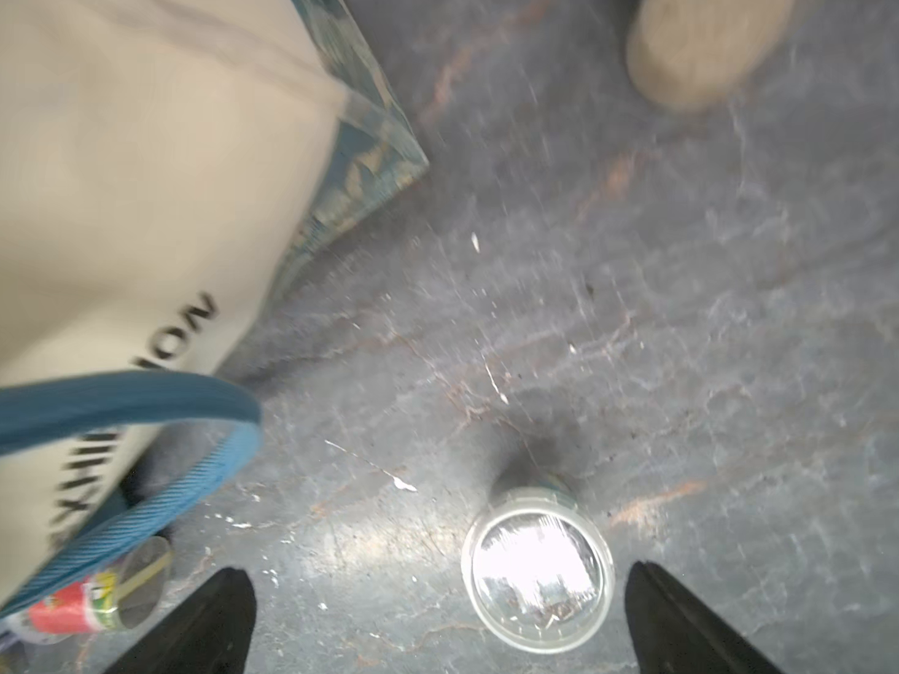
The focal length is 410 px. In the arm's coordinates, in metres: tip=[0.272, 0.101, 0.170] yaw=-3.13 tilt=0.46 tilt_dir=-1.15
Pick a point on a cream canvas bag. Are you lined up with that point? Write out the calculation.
Cream canvas bag: pixel (54, 177)
Where the gripper would land: (492, 427)
Gap right in the picture ≈ -0.093 m
Gap up in the picture ≈ 0.088 m
Picture right, in the arm's axes = (cos(yaw), sin(yaw)) = (cos(-3.13), sin(-3.13)) = (-1.000, -0.012)
Picture up, in the arm's axes = (-sin(yaw), cos(yaw)) = (0.012, -1.000)
Move = gap right · picture right + gap up · picture up = -0.093 · (-1.000, -0.012) + 0.088 · (0.012, -1.000) = (0.094, -0.087) m
Target = tip + move = (0.272, 0.101) + (0.094, -0.087) = (0.366, 0.014) m
Length of the move = √(0.094² + (-0.087)²) = 0.128 m
Lined up (within 0.02 m)? 0.128 ≥ 0.02, so no
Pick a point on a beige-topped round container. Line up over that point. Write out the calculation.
Beige-topped round container: pixel (703, 42)
Where the gripper would land: (492, 427)
Gap right in the picture ≈ 0.096 m
Gap up in the picture ≈ 0.180 m
Picture right, in the arm's axes = (cos(yaw), sin(yaw)) = (cos(-3.13), sin(-3.13)) = (-1.000, -0.012)
Picture up, in the arm's axes = (-sin(yaw), cos(yaw)) = (0.012, -1.000)
Move = gap right · picture right + gap up · picture up = 0.096 · (-1.000, -0.012) + 0.180 · (0.012, -1.000) = (-0.094, -0.181) m
Target = tip + move = (0.272, 0.101) + (-0.094, -0.181) = (0.178, -0.080) m
Length of the move = √((-0.094)² + (-0.181)²) = 0.204 m
Lined up to begin with (within 0.02 m)? 0.204 ≥ 0.02, so no
